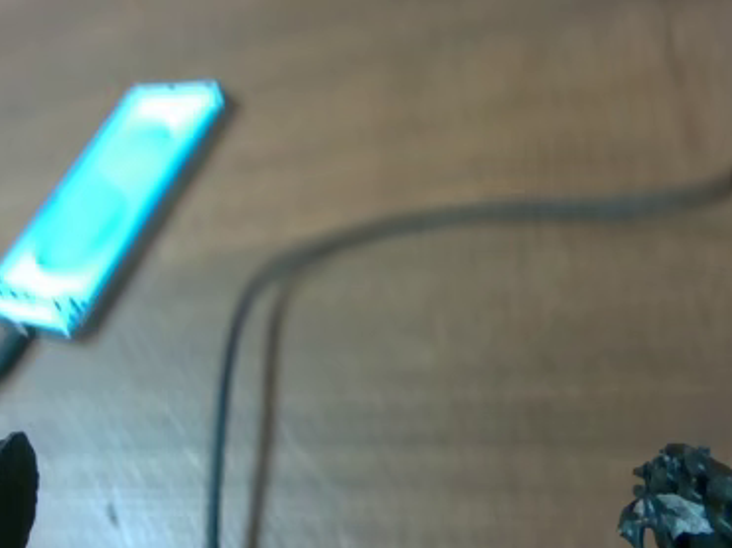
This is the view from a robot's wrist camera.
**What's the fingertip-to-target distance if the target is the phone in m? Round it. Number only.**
0.23

